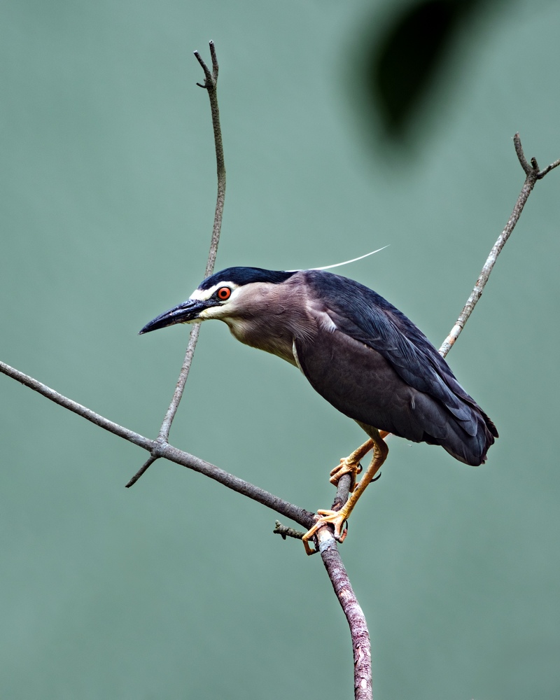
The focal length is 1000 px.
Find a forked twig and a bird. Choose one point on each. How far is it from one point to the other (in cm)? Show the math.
Forked twig: pixel (213, 251), depth ≈ 126.1 cm
Bird: pixel (347, 362), depth ≈ 116.3 cm
Offset across the image ≈ 21.3 cm
Depth offset = 126.1 - 116.3 = 9.8 cm
Straight-line distance = sqrt(offset across the image^2 + depth offset^2) = sqrt(21.3^2 + 9.8^2) = 23.4 cm
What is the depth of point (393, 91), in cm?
53.0
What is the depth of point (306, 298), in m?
1.194
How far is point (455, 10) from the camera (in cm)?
53.9
